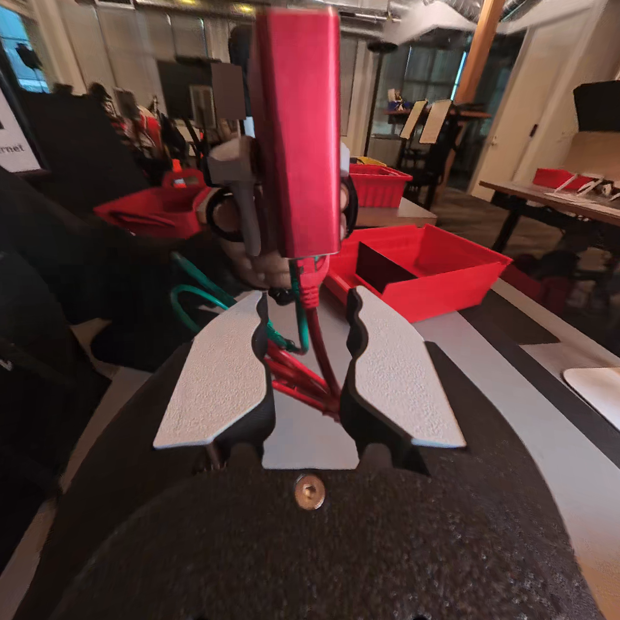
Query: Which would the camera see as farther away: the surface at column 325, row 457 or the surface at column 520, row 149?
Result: surface at column 520, row 149
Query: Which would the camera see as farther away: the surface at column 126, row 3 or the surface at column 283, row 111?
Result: surface at column 126, row 3
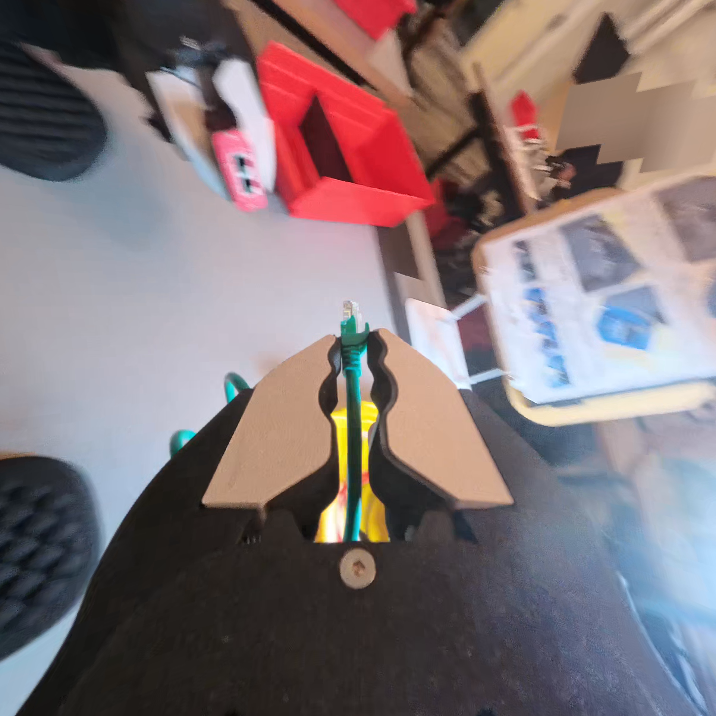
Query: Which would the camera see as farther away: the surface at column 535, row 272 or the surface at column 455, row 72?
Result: surface at column 455, row 72
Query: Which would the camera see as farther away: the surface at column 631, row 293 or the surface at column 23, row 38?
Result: surface at column 631, row 293
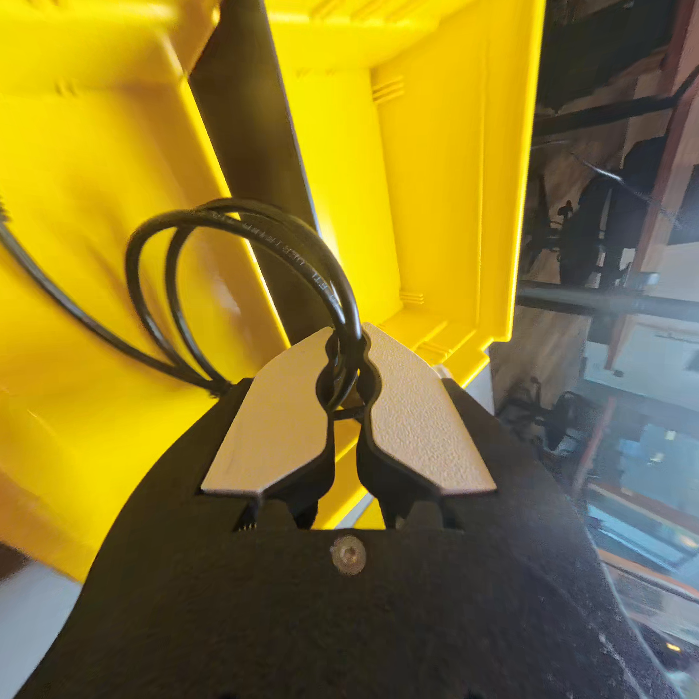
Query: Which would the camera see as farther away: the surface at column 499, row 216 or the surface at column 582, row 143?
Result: surface at column 582, row 143
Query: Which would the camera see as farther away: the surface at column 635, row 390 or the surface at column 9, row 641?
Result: surface at column 635, row 390
